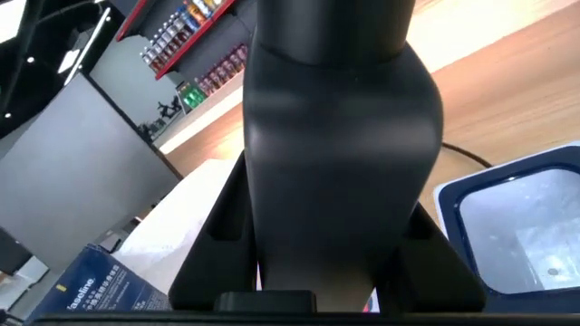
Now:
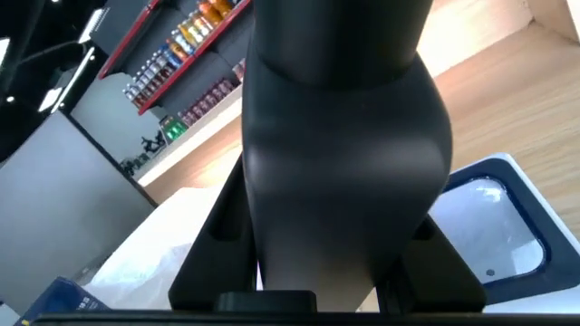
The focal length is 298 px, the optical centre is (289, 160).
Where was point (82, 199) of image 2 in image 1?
[105, 164]
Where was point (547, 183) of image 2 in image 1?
out of view
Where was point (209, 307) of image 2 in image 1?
on the gripper
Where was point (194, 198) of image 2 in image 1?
[221, 171]
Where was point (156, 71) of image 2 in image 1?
[173, 34]
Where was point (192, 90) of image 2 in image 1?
[209, 55]
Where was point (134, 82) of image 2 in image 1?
[151, 46]
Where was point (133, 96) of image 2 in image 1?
[150, 60]
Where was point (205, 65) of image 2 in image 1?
[223, 29]
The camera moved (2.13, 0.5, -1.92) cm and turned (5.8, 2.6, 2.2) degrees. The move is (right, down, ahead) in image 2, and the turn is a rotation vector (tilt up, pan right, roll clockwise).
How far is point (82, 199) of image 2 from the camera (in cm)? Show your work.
In image 1: (105, 164)
Lens distortion: small
Without the rotation = (105, 164) rotated by (-5.8, -2.6, -2.2) degrees = (85, 203)
Disparity in y = 203 - 199 = 4 px, too small to triangulate
Depth by eye ≈ 67.8 cm
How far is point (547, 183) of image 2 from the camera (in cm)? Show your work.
In image 1: out of view, so can't triangulate
Depth by eye ≈ 24.5 cm
